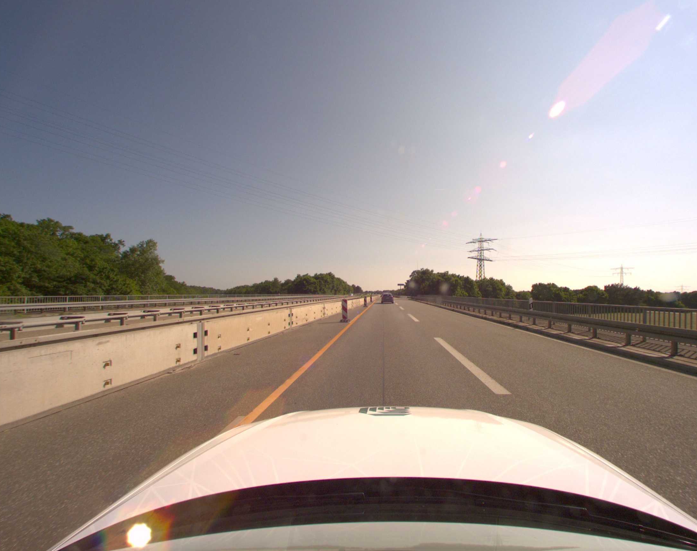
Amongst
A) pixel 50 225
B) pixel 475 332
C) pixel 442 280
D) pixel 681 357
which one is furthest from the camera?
pixel 50 225

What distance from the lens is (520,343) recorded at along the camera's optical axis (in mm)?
8688

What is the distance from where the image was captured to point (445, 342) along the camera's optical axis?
9118mm

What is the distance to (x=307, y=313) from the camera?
15.3m

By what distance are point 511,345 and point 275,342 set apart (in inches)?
276

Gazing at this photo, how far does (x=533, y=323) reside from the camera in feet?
43.1

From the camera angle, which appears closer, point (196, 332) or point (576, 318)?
point (196, 332)

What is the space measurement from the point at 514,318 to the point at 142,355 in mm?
16054

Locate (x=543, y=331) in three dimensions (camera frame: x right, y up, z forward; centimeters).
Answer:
(718, -202, 1054)

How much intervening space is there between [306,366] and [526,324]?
1097 centimetres

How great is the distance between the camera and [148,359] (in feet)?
19.1

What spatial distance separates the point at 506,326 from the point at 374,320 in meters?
6.76

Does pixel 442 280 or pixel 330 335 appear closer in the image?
pixel 330 335

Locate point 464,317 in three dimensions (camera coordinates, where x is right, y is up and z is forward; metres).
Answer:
(7.15, -2.54, 18.10)

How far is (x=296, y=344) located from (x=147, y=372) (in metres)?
3.95

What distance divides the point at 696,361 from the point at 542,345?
10.2ft

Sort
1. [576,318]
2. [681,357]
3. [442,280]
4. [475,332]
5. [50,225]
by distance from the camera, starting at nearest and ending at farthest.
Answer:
1. [681,357]
2. [576,318]
3. [475,332]
4. [442,280]
5. [50,225]

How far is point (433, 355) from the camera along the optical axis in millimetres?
7205

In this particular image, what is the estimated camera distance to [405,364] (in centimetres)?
631

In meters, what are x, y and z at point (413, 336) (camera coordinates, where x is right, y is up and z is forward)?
(2.32, -2.10, 10.52)

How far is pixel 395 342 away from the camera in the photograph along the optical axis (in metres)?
9.08

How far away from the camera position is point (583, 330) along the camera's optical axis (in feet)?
34.8

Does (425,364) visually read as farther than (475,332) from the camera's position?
No
